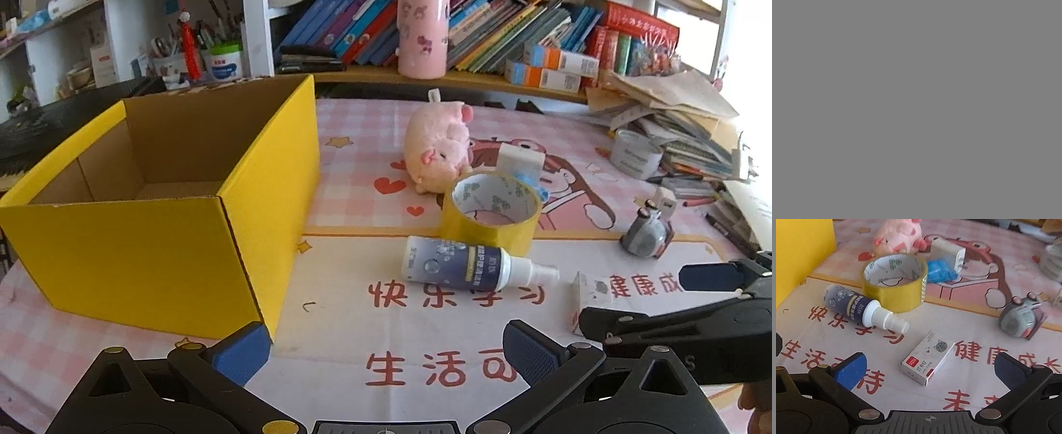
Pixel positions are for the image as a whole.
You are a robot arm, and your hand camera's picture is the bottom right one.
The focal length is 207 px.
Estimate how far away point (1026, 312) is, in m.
0.22
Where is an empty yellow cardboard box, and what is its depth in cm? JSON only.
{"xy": [776, 251], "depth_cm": 21.6}
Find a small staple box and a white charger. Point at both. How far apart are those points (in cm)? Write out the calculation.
Small staple box: pixel (927, 360), depth ≈ 19.4 cm
White charger: pixel (948, 253), depth ≈ 30.5 cm
Gap in the image plane ≈ 13.4 cm
Depth gap = 30.5 - 19.4 = 11.1 cm
Straight-line distance = √(gap in the image plane² + depth gap²) = √(13.4² + 11.1²) = 17.4 cm
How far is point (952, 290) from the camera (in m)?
0.30
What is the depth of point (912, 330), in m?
0.24
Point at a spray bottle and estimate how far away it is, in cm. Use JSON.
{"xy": [862, 307], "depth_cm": 21.5}
